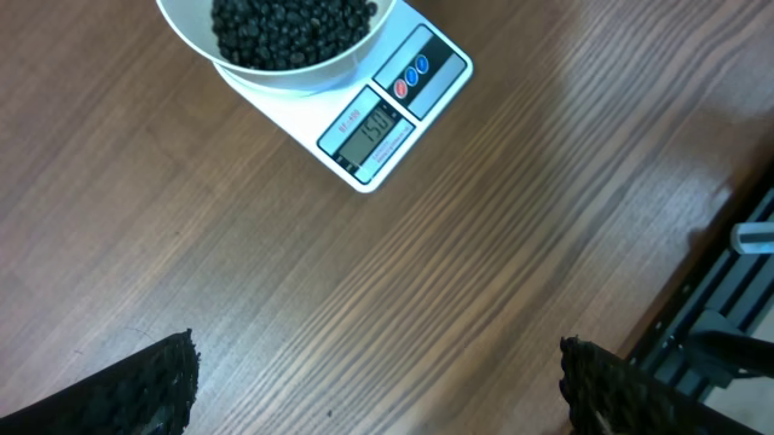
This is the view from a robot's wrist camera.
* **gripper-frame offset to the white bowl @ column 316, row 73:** 4.7 cm left, 4.5 cm up, 20.0 cm forward
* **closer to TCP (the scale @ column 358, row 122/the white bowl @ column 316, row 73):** The white bowl
